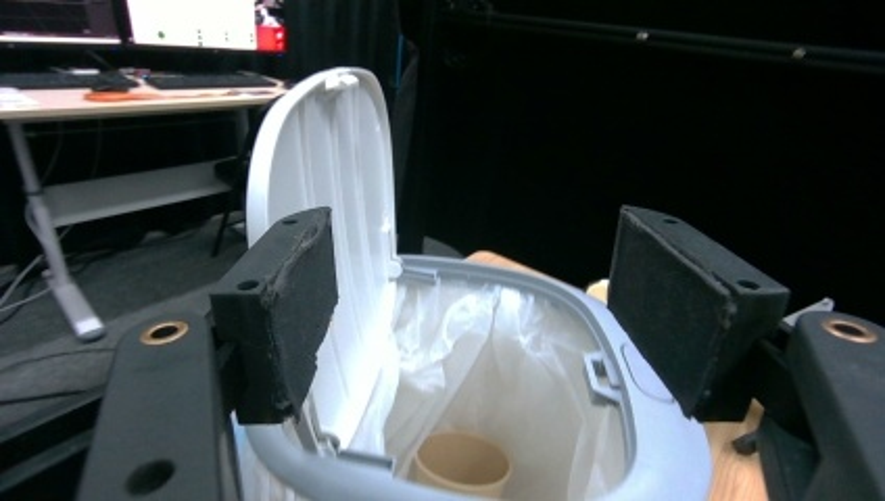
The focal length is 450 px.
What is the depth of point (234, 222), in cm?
222.6
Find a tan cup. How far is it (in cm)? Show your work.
Location: (464, 464)
Edges: (420, 449), (507, 478)
Apparent span = √((507 − 420)² + (478 − 449)²) = 92 px
Real span ≈ 6.8 cm
Distance from the camera = focal length × real span / apparent span = 450 × 6.8 / 92 = 33.3 cm
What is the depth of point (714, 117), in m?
1.06
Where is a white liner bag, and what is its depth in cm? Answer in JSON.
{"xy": [491, 353], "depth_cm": 31.2}
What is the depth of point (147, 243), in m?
2.07
